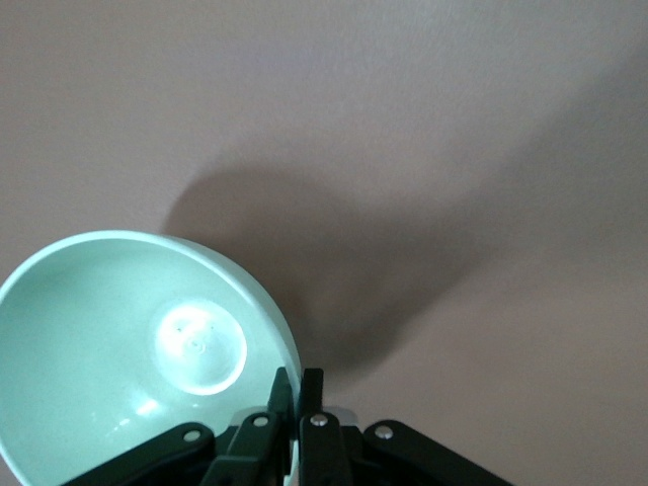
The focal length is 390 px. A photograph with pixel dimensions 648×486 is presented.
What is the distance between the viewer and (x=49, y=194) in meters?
0.21

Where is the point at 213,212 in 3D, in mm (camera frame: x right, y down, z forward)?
(-57, -16, 198)

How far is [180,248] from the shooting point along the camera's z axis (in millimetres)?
130

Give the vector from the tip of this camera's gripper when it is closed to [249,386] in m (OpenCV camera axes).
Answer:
(-0.026, 0.007, 0.021)

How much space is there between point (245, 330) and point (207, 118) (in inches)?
4.00

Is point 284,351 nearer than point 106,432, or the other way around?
point 284,351

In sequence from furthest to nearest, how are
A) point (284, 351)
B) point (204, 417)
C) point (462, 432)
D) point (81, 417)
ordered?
point (462, 432), point (204, 417), point (81, 417), point (284, 351)

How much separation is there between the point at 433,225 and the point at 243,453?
0.13 metres

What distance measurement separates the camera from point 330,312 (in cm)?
20.4

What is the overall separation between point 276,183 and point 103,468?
0.13 metres

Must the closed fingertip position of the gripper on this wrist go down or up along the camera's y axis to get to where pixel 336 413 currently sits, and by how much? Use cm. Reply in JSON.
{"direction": "down", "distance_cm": 3.7}

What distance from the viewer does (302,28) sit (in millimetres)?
168

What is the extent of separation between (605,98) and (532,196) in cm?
4.7

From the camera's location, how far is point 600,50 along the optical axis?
154 mm

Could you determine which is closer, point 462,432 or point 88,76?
point 88,76

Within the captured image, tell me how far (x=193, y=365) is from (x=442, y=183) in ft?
0.47

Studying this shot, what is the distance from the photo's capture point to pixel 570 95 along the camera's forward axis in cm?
16.0

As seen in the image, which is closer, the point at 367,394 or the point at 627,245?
the point at 627,245

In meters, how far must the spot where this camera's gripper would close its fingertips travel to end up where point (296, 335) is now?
0.05

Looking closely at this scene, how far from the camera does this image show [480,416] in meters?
0.21

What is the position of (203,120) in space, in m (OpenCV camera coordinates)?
(-0.059, -0.059, 0.186)

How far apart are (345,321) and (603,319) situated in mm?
123

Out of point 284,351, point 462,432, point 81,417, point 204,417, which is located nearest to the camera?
point 284,351

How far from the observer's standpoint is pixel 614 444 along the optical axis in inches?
7.89

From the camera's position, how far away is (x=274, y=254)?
200 mm

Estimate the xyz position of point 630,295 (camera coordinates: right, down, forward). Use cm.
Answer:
(14.0, 2.3, 17.8)

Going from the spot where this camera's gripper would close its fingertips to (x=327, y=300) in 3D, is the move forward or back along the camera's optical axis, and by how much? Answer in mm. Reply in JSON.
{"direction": "forward", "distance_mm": 39}
